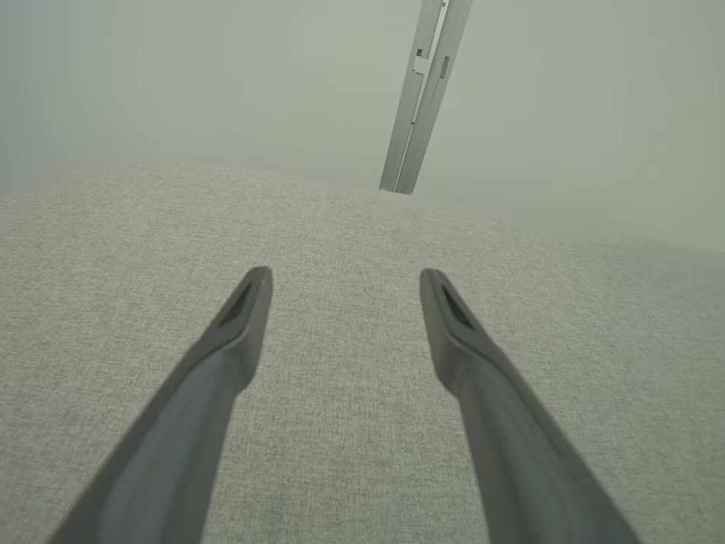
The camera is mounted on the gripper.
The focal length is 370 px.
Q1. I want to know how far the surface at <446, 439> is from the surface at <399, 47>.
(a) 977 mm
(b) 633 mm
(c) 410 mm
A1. b

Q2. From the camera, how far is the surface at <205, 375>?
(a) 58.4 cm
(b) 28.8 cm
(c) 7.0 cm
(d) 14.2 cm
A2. c

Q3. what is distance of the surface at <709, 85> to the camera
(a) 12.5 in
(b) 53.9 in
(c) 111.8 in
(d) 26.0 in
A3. d

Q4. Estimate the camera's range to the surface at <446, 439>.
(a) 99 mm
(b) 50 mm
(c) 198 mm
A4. c

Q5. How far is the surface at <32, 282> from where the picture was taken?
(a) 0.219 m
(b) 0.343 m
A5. a

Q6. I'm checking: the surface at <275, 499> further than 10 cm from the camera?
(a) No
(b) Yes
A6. b

